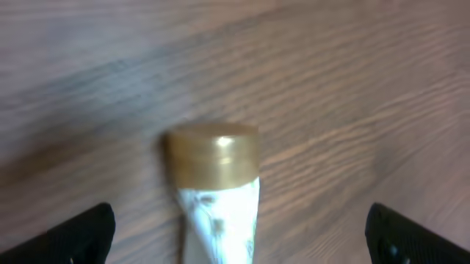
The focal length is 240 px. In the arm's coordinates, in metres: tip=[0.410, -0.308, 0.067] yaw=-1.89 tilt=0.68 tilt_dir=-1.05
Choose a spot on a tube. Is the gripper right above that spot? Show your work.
Tube: at (219, 219)
Where the gripper would land: (205, 199)
Error right in the picture ≈ 0.007 m
Error up in the picture ≈ -0.010 m
Picture right, in the arm's axes = (cos(yaw), sin(yaw)) = (cos(-1.89), sin(-1.89)) = (-0.314, -0.949)
Picture up, in the arm's axes = (-sin(yaw), cos(yaw)) = (0.949, -0.314)
Move = error right · picture right + error up · picture up = 0.007 · (-0.314, -0.949) + (-0.010) · (0.949, -0.314) = (-0.012, -0.004) m
New position = tip + move = (0.410, -0.308) + (-0.012, -0.004) = (0.398, -0.312) m
Distance to move = √((-0.012)² + (-0.004)²) = 0.013 m
Lined up (within 0.02 m)? 0.013 < 0.02, so yes
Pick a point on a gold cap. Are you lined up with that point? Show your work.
Gold cap: at (213, 153)
Where the gripper would land: (205, 199)
Error right in the picture ≈ 0.003 m
Error up in the picture ≈ 0.024 m
Picture right, in the arm's axes = (cos(yaw), sin(yaw)) = (cos(-1.89), sin(-1.89)) = (-0.314, -0.949)
Picture up, in the arm's axes = (-sin(yaw), cos(yaw)) = (0.949, -0.314)
Move = error right · picture right + error up · picture up = 0.003 · (-0.314, -0.949) + 0.024 · (0.949, -0.314) = (0.022, -0.010) m
New position = tip + move = (0.410, -0.308) + (0.022, -0.010) = (0.432, -0.318) m
Distance to move = √(0.022² + (-0.010)²) = 0.024 m
Lined up (within 0.02 m)? 0.024 ≥ 0.02, so no
